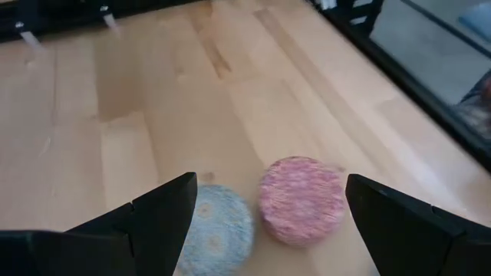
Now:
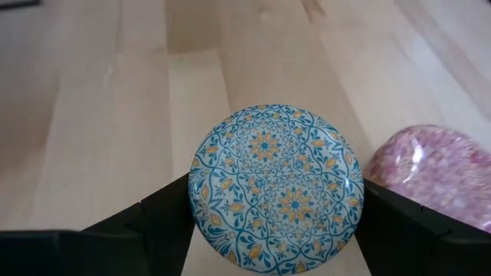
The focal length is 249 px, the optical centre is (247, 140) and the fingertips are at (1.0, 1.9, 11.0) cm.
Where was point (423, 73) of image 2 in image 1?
[307, 110]
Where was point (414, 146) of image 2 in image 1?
[281, 174]
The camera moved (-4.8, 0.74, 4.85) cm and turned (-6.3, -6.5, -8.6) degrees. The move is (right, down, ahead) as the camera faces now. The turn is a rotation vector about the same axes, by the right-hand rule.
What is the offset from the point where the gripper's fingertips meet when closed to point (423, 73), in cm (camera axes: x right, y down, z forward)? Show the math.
Match in image 1: (307, 110)
Lens distortion: small
Without the rotation = (307, 110) rotated by (6.3, 6.5, 8.6) degrees = (345, 92)
Disparity in x = 345 - 423 = -78 px
Pixels from centre = 345 - 247 = 98 px
Depth = (focal length · move right - pixels from centre · move ahead) / disparity = (249 · (-4.8) - 98 · 4.85) / (-78) = (-1195.2 - 475.3) / (-78) = -1670.5 / (-78) = 21.4 cm
Right of the camera ≈ 15.2 cm
Down from the camera ≈ -5.9 cm
Offset = (right, down, depth) - fingertips = (15.2, -5.9, 21.4) - (1.0, 1.9, 11.0) = (14.2, -7.8, 10.4) cm
If I closed now, would that point be between the fingertips? no
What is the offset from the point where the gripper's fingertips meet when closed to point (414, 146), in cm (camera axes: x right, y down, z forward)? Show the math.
Match in image 1: (281, 174)
Lens distortion: small
Without the rotation = (281, 174) rotated by (6.3, 6.5, 8.6) degrees = (306, 154)
Disparity in x = 306 - 414 = -108 px
Pixels from centre = 306 - 247 = 59 px
Depth = (focal length · move right - pixels from centre · move ahead) / disparity = (249 · (-4.8) - 59 · 4.85) / (-108) = (-1195.2 - 286.15) / (-108) = -1481.35 / (-108) = 13.7 cm
Right of the camera = (x - centre x) · depth / focal length = (414 - 247) · 13.7 / 249 = 9.2 cm
Down from the camera = (y - centre y) · depth / focal length = (146 - 140) · 13.7 / 249 = 0.3 cm
Offset = (right, down, depth) - fingertips = (9.2, 0.3, 13.7) - (1.0, 1.9, 11.0) = (8.2, -1.6, 2.7) cm
If I closed now, would that point be between the fingertips? no
